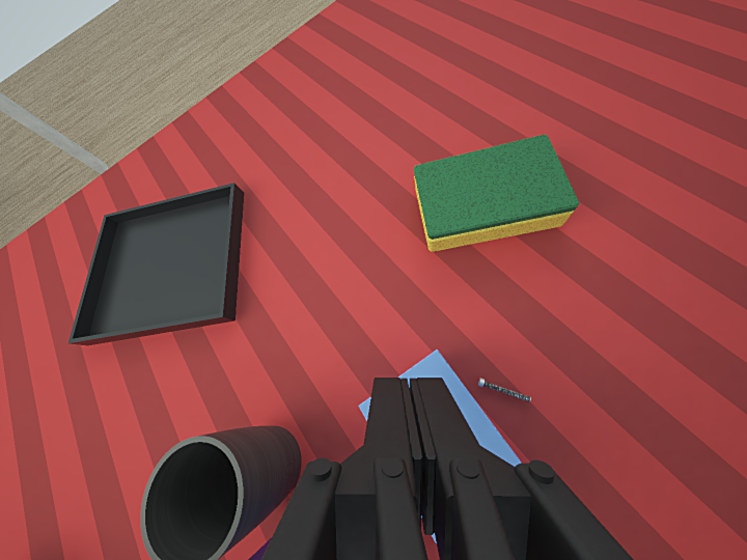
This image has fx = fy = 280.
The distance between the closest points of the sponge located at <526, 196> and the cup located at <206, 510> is 14 cm.
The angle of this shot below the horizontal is 67 degrees.
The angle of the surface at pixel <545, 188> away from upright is 90 degrees.
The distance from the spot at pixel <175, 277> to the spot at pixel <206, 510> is 16 cm.
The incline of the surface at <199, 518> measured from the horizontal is 88 degrees.
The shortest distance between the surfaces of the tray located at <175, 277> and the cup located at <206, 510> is 7 cm.
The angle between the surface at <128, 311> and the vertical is 90 degrees.
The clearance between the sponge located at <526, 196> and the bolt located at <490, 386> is 8 cm.
